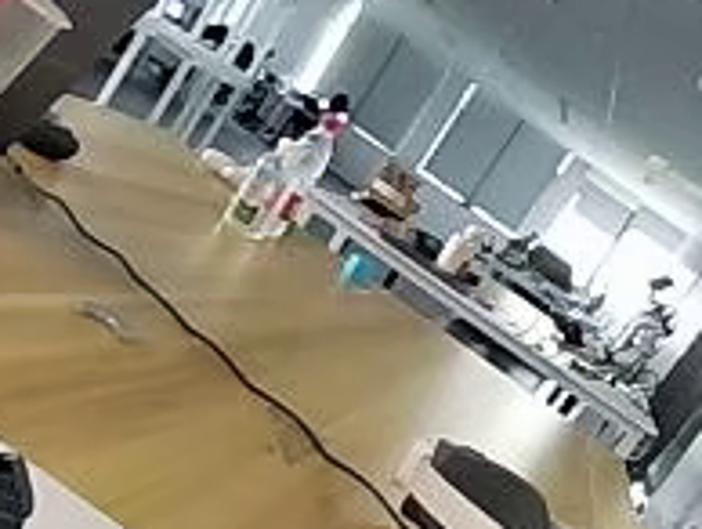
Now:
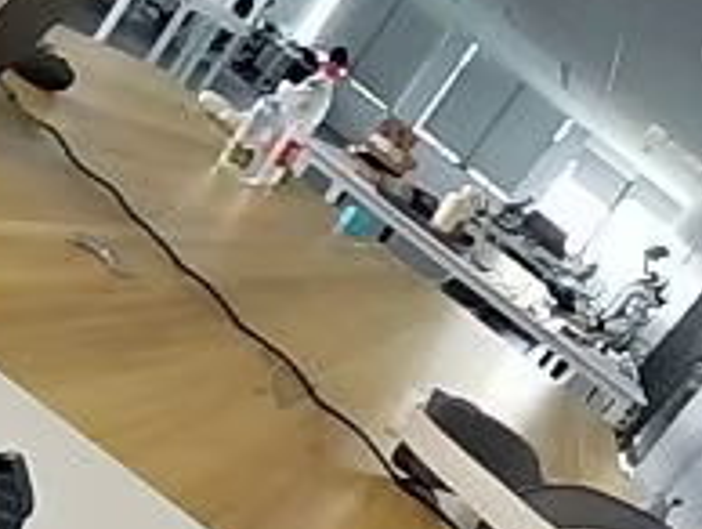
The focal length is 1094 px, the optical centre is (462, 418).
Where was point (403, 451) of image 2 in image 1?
[411, 502]
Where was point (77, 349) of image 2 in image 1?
[87, 421]
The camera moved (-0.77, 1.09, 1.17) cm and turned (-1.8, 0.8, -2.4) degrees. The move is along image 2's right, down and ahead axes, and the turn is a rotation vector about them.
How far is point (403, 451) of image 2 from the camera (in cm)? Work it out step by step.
Same point in image 1: (411, 502)
Lens distortion: small
Corrected for the turn = (411, 502) rotated by (1.8, -0.8, 2.4) degrees = (393, 465)
Parallax in y = 465 − 451 = 14 px
Pixels from centre = 465 − 418 = 47 px
Depth = (focal length × move down − pixels from centre × move ahead) ÷ parallax = (1094 × 1.09 − 47 × 1.17) ÷ 14 = (1192.46 − 54.99) ÷ 14 = 1137.47 ÷ 14 = 81.2 cm
